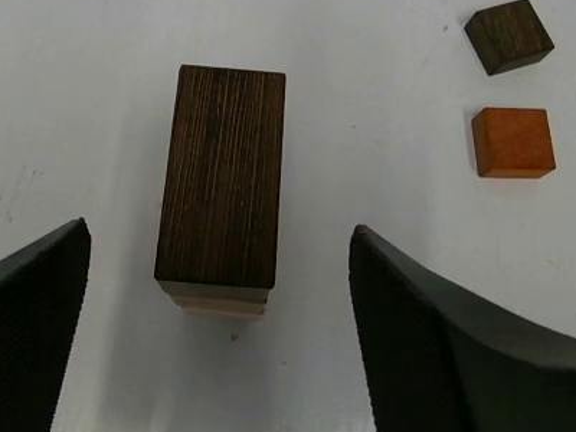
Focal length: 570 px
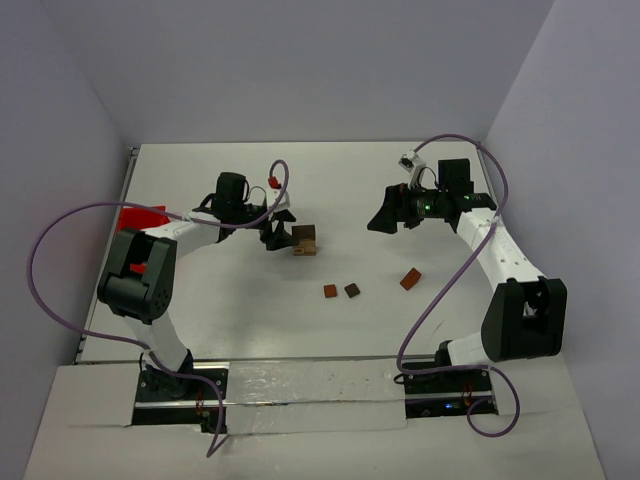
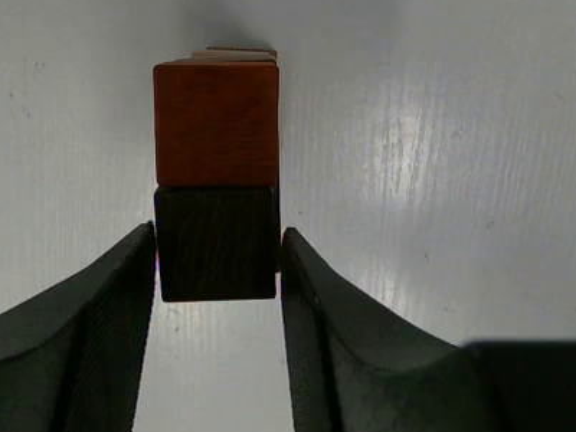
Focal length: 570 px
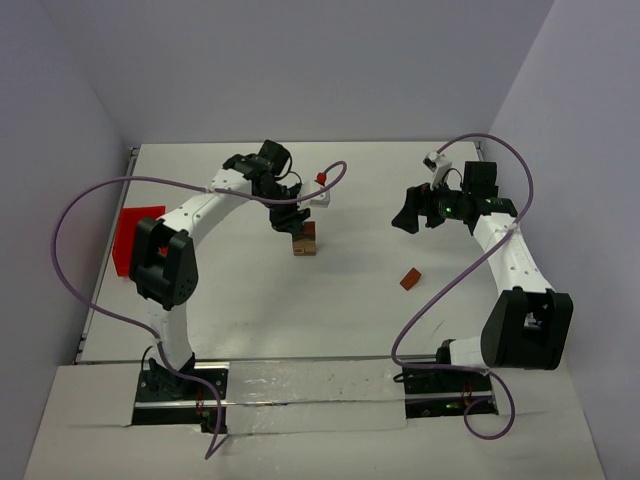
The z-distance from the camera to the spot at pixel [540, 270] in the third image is two hundred eighty-seven millimetres.
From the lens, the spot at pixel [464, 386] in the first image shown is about seventy-eight millimetres away.
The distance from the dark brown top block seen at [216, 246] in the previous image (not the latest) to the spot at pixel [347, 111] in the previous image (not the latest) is one hundred thirty-two millimetres.
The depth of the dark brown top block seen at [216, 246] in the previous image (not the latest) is one hundred forty-three millimetres.
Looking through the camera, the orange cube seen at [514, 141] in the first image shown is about two hundred fifty-nine millimetres away.
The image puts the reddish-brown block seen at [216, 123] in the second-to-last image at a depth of one hundred thirty-four millimetres.
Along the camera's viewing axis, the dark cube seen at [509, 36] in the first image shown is two hundred seventy-three millimetres out.
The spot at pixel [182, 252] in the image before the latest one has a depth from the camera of one hundred forty-two millimetres.
